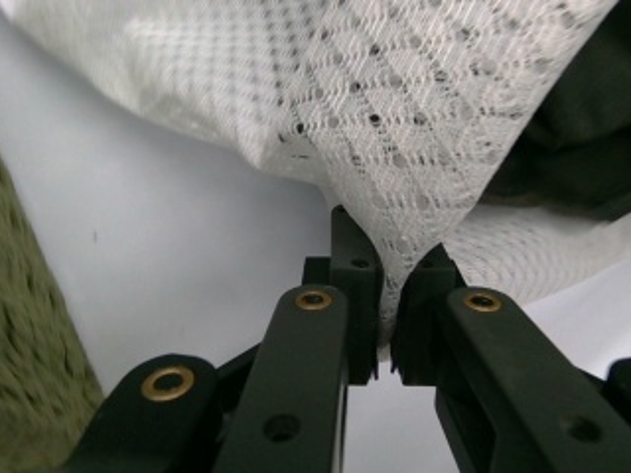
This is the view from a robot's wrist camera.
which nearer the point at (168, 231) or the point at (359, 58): The point at (359, 58)
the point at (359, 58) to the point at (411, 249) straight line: 4 cm
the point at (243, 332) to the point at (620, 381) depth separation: 10 cm
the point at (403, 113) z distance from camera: 9 cm
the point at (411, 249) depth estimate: 9 cm
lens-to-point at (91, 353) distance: 14 cm
